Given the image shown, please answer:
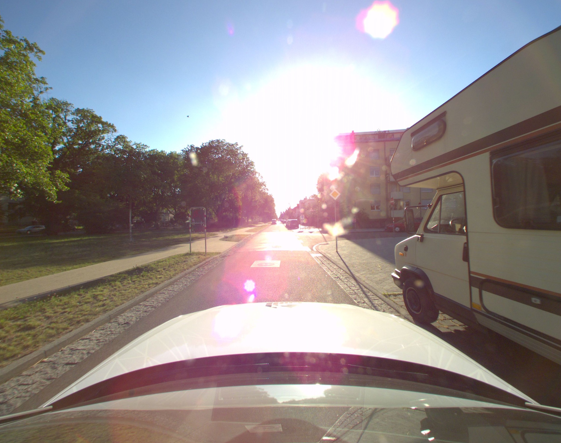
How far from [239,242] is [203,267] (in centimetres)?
830

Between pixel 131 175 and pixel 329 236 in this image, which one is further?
pixel 329 236

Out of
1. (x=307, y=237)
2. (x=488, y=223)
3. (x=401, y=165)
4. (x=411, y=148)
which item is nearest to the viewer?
(x=488, y=223)

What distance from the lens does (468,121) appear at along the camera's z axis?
2109 mm

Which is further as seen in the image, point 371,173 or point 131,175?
point 371,173

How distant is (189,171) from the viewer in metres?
27.9

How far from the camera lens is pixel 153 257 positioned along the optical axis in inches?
368

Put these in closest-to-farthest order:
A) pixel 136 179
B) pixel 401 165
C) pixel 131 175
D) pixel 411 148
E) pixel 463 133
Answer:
pixel 463 133
pixel 411 148
pixel 401 165
pixel 131 175
pixel 136 179

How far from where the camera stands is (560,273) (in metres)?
1.48

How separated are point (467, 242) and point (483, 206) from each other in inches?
15.6

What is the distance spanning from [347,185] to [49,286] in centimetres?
3544

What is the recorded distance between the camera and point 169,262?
841cm

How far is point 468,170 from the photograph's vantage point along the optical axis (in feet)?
7.03

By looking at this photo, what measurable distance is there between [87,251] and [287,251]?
9113mm

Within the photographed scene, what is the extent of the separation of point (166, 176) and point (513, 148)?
51171mm

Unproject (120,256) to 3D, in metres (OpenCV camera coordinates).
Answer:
(-6.89, 1.49, 9.58)

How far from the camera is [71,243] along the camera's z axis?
1478 cm

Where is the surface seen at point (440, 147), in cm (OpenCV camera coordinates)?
(180, -82, 249)

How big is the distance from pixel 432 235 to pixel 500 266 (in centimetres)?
111

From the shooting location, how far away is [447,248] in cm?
265

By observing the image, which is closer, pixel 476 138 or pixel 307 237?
pixel 476 138

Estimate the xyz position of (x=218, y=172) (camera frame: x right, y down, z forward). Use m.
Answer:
(-8.17, -6.33, 28.84)

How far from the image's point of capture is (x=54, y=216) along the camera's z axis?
23.2 metres
